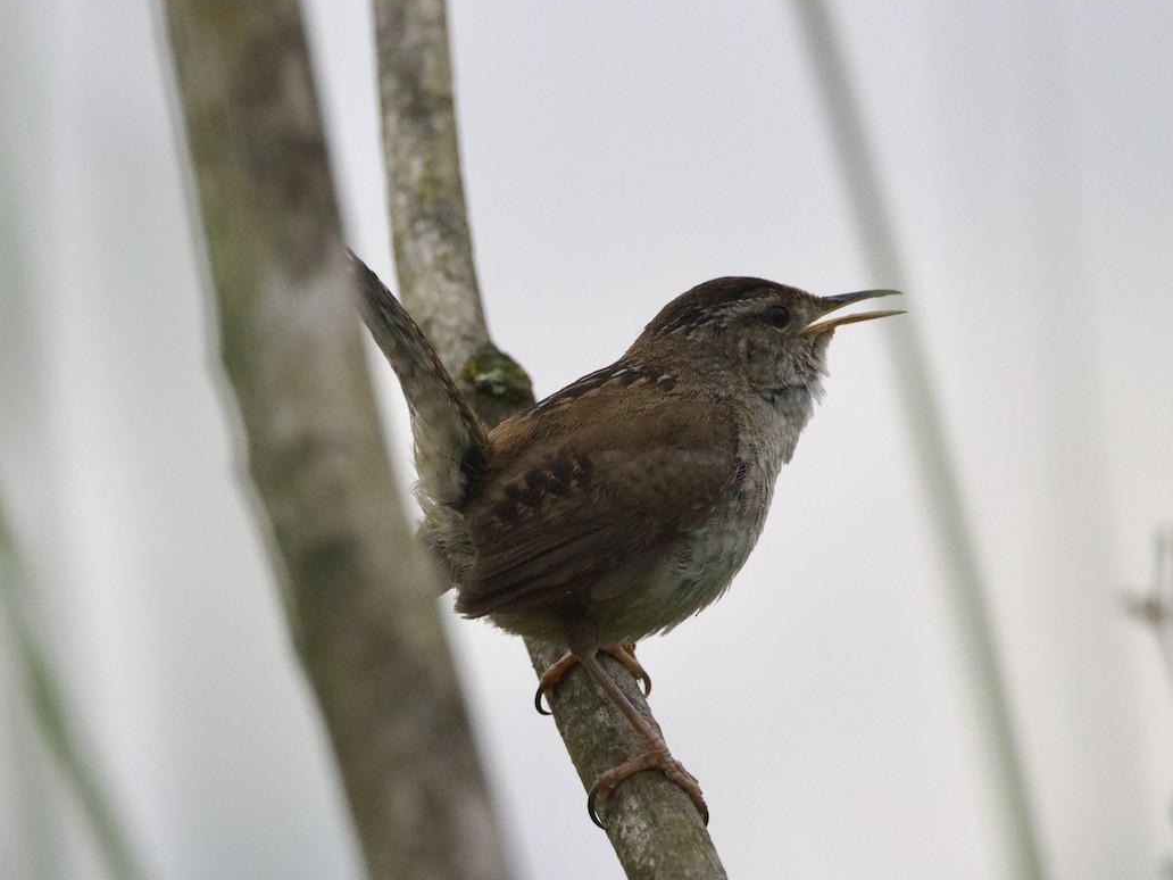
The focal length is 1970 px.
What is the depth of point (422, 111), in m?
0.384
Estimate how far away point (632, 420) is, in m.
0.362
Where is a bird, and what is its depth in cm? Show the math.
Position in the image: (615, 478)
Edge pixels: (456, 608), (893, 290)
Apparent size = sqrt((893 - 456)**2 + (608 - 290)**2) = 540 px
Real size ~ 9.7 cm
Distance = focal length * real size / apparent size = 1970 * 9.7 / 540 = 35.4 cm
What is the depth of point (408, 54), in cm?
38.3
